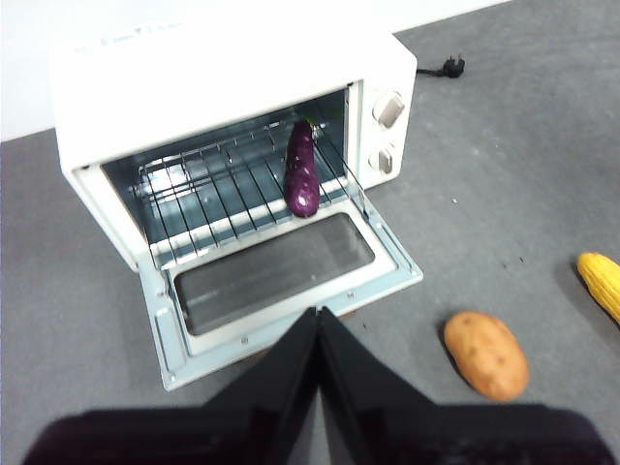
Prompt: Measure the oven door seen at [276, 272] to the spot at [51, 182], straight line. Answer 'none' if you can't see it.
Response: 38.6 centimeters

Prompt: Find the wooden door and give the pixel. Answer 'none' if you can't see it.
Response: none

